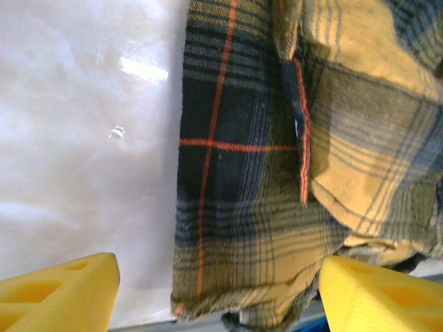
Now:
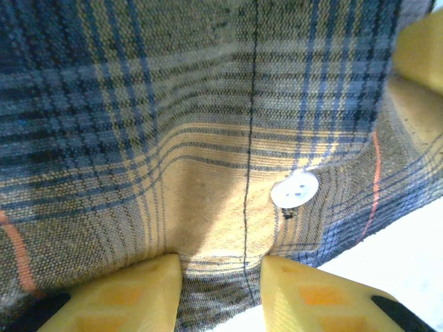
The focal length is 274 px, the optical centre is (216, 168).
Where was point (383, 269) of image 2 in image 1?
out of view
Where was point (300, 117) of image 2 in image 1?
out of view
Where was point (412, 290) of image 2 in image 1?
out of view
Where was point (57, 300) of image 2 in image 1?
on the gripper
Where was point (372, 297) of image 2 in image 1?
on the gripper
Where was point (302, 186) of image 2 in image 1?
out of view
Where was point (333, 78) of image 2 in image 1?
out of view
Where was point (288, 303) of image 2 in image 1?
on the gripper
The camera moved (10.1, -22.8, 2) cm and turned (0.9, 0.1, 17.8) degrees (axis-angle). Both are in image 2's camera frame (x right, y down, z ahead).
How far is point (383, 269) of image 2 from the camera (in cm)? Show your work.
Match in image 1: out of view, so can't triangulate
Depth ≈ 20.0 cm
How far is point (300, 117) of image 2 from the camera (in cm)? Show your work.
Match in image 1: out of view, so can't triangulate
Depth ≈ 7.2 cm
